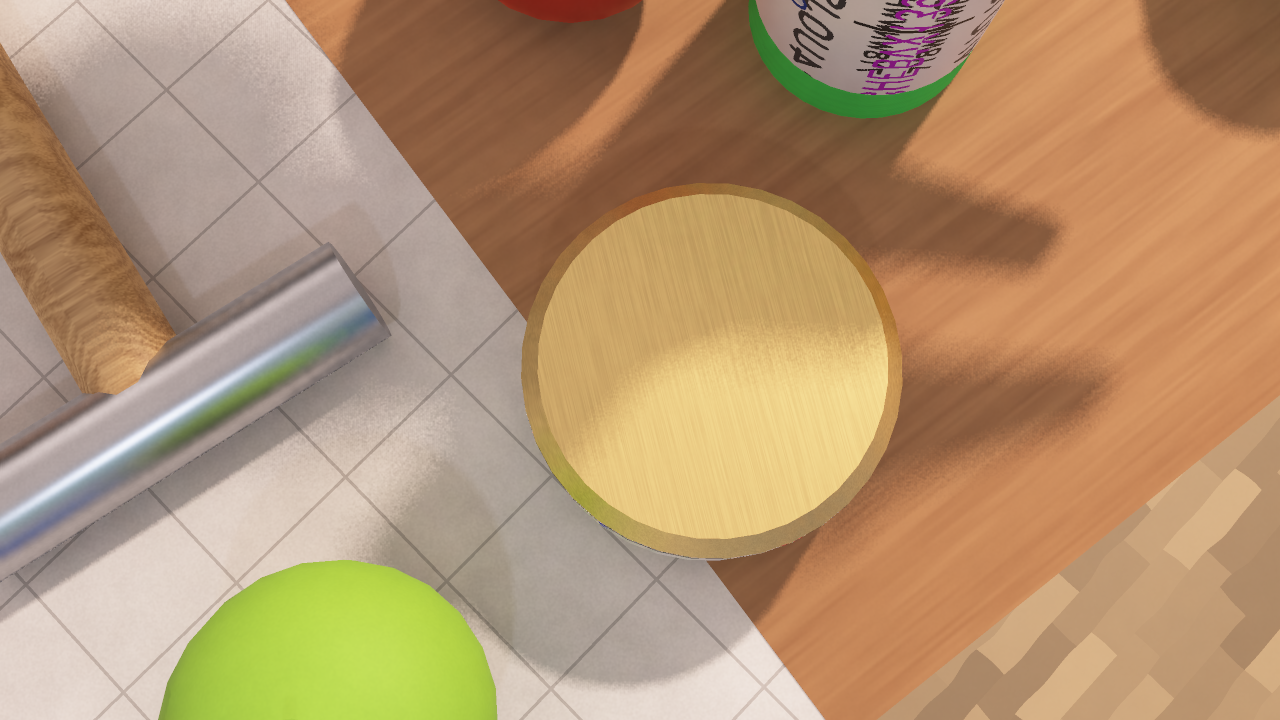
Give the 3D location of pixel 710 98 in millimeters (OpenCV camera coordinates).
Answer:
(18, -68, 304)

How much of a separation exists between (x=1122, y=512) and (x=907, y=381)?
0.061 m

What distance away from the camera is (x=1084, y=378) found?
11.43 inches

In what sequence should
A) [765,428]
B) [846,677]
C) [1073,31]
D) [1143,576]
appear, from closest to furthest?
[765,428] < [846,677] < [1073,31] < [1143,576]

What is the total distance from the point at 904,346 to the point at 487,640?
125 mm

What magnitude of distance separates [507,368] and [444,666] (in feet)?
0.278

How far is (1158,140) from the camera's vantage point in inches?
11.89

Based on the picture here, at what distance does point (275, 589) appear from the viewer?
0.233 meters

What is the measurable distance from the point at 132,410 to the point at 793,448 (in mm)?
148

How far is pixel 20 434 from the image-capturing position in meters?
0.266

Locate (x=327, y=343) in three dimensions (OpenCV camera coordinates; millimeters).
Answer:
(-72, -4, 269)

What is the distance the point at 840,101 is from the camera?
0.295 metres

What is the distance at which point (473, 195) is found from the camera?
299 mm

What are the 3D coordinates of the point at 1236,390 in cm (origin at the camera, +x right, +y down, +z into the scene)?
(14.9, 0.8, 29.0)

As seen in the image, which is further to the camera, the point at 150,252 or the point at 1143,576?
the point at 1143,576

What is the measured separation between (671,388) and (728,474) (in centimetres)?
2.2

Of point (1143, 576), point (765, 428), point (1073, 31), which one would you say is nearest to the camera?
point (765, 428)

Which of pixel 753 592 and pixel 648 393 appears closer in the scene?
pixel 648 393

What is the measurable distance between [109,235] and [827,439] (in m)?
0.177

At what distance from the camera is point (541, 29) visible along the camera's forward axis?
307 millimetres

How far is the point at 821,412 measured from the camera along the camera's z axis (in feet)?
0.831

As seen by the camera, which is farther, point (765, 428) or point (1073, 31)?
point (1073, 31)

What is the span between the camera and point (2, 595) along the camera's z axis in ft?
0.918
